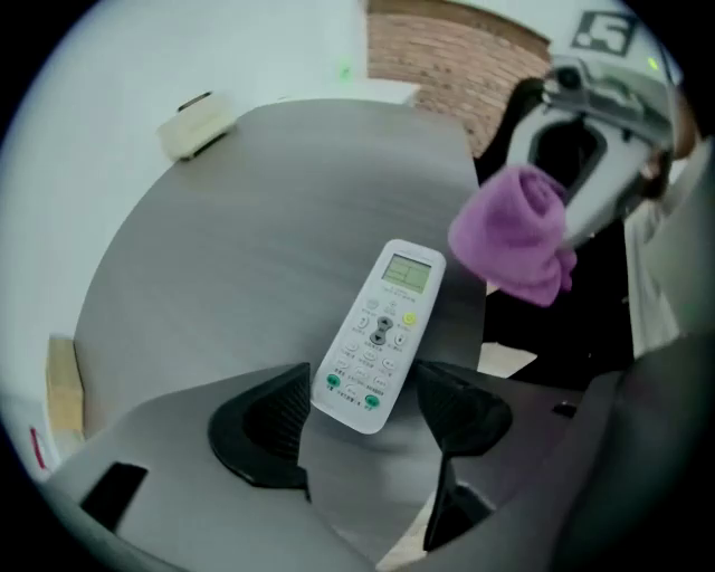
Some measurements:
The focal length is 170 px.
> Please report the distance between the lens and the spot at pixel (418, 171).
8.0 in from the camera.
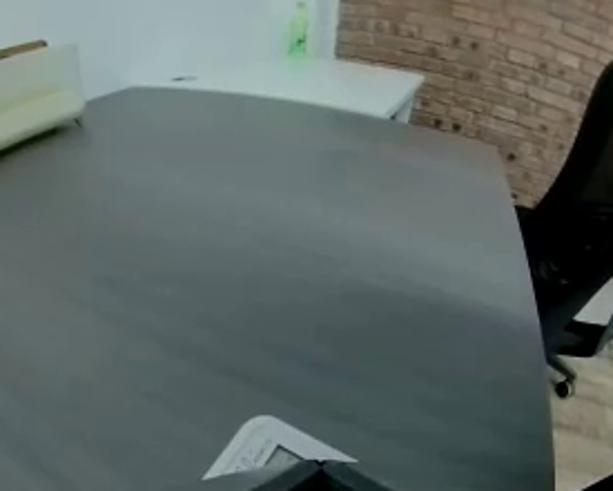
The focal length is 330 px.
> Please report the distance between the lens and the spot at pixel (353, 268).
8.9 in from the camera.
